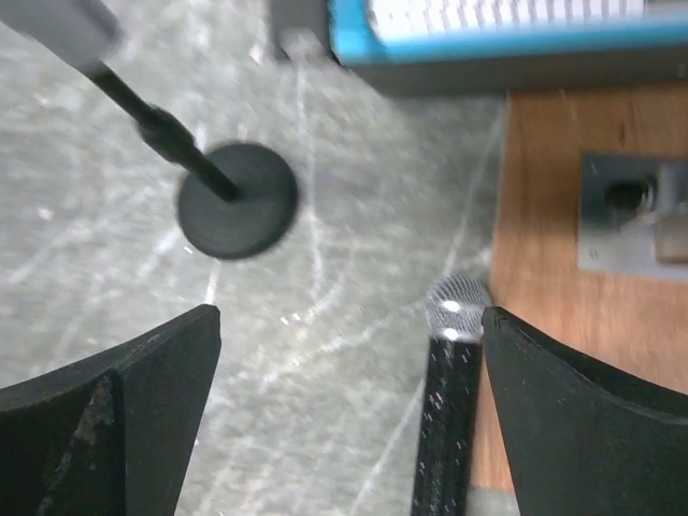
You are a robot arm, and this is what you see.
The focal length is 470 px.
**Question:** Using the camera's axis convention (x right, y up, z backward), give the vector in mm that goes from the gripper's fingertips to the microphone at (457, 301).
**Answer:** (71, -14, -185)

